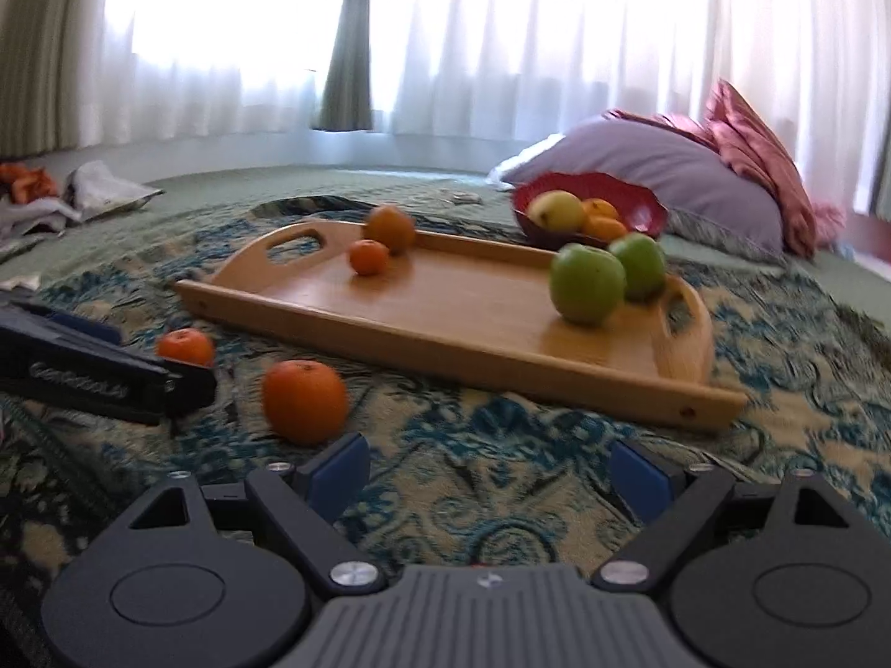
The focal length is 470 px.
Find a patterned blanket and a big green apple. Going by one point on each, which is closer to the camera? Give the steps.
Patterned blanket: pixel (491, 478), depth ≈ 18.3 cm
Big green apple: pixel (588, 276), depth ≈ 31.5 cm
Compare the depths: 18.3 < 31.5
Closer: patterned blanket
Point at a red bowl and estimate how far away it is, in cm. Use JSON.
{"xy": [636, 203], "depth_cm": 63.5}
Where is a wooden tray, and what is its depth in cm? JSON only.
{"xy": [464, 310], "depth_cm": 33.7}
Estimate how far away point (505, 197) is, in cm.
105.7
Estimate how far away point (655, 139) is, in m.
0.98
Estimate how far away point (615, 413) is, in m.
0.23
